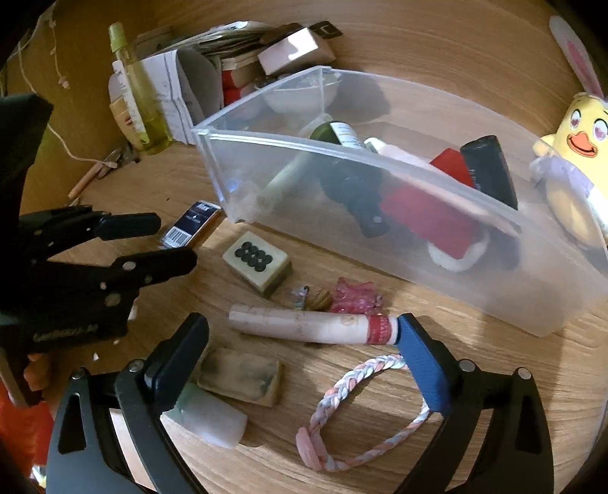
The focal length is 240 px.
Looking at the image, the worn wooden block at <239, 376> is positioned relative to the mahjong tile in this vertical direction: down.
Carrying the worn wooden block at <239, 376> to the pink wrapper means a horizontal move to the right in the frame.
In image terms, the vertical direction the pink wrapper must move to reach the worn wooden block at <239, 376> is down.
The mahjong tile sits, compared with the pink wrapper, to the left in the photo.
The displacement taking the worn wooden block at <239, 376> to the pale pink tube at <304, 326>, expressed in the camera's left/right, up/down and forward/back, is 31 millimetres to the right, 24 millimetres up and 8 millimetres forward.
